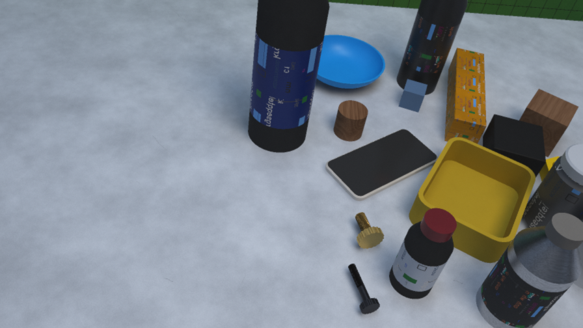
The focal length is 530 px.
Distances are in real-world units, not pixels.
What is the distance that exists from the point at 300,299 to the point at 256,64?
260 millimetres

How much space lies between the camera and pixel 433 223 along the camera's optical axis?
18.86 inches

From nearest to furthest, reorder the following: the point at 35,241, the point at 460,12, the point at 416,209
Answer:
the point at 35,241 → the point at 416,209 → the point at 460,12

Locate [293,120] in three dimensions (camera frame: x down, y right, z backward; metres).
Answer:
(-0.052, 0.003, -0.630)

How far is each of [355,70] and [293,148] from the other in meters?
0.20

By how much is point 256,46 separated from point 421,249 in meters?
0.28

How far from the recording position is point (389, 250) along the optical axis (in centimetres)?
57.6

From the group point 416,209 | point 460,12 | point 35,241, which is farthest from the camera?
point 460,12

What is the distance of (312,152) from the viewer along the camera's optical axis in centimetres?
67.1

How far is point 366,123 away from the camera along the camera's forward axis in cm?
72.2

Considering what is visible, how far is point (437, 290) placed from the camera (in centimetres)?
54.8

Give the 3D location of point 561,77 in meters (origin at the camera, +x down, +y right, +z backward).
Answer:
(-0.141, 0.441, -0.862)

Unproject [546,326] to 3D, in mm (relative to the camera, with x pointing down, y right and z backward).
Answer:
(164, 258, -533)

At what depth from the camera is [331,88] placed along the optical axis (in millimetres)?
769

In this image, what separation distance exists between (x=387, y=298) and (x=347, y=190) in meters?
0.14

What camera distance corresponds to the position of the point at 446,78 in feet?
2.70

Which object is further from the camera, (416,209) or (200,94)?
(200,94)

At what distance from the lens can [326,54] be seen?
2.675 feet

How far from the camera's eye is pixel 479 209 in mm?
631

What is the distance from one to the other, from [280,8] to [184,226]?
9.81 inches

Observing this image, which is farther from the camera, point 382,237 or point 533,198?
point 533,198

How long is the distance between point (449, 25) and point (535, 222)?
27.7 centimetres

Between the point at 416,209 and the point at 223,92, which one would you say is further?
the point at 223,92
